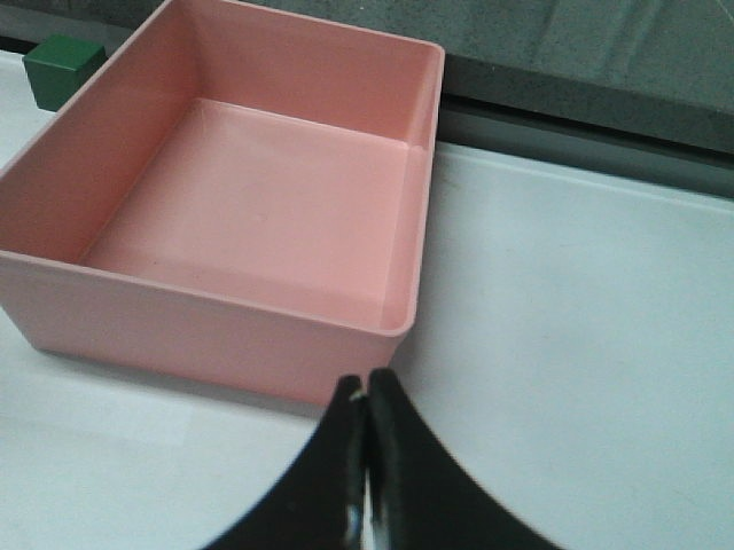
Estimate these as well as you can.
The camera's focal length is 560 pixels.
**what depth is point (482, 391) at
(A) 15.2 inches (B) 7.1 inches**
(A)

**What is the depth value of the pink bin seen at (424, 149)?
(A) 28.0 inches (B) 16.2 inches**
(B)

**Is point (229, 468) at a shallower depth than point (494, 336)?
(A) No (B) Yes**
(B)

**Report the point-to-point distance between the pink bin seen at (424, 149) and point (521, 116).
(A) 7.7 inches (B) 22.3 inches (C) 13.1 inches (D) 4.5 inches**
(A)

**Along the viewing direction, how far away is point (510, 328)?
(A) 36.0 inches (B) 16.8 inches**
(B)

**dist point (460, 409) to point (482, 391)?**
0.9 inches

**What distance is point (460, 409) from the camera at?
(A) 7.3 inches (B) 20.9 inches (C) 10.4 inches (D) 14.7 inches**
(D)

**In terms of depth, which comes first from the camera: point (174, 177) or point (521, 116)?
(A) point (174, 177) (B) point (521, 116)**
(A)

